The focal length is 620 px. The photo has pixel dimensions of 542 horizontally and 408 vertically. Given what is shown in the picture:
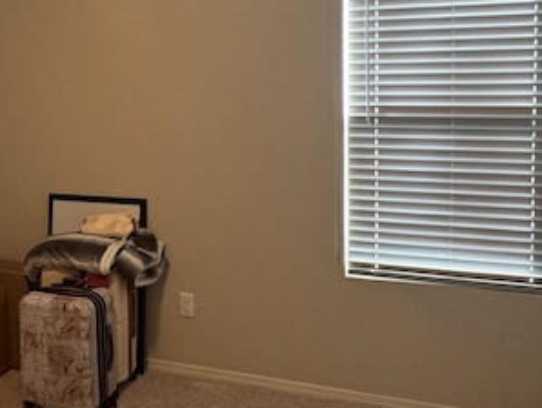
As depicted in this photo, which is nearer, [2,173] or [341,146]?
[341,146]

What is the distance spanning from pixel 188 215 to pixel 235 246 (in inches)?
11.4

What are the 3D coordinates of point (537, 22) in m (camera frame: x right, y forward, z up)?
(1.09, 2.62, 0.76)

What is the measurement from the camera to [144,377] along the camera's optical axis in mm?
3286

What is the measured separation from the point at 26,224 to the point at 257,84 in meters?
1.61

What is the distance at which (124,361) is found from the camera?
10.1 feet

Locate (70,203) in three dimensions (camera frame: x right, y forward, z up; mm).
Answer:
(-1113, 3320, 5)

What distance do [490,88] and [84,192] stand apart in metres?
2.08

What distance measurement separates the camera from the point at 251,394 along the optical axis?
3.17 meters

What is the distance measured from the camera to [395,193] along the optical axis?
115 inches

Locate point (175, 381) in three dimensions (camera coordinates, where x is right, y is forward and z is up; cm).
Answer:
(-50, 327, -89)

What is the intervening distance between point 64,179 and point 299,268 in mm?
1368

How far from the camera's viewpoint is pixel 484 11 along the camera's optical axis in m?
2.66

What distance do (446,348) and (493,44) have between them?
1.35 meters

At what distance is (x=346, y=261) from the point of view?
3.02m

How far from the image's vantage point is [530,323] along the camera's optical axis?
2.87 meters

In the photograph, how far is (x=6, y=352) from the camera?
324 centimetres

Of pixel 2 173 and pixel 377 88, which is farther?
pixel 2 173

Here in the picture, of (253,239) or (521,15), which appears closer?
(521,15)

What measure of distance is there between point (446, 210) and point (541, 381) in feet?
2.60

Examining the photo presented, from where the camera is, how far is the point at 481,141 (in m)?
2.78
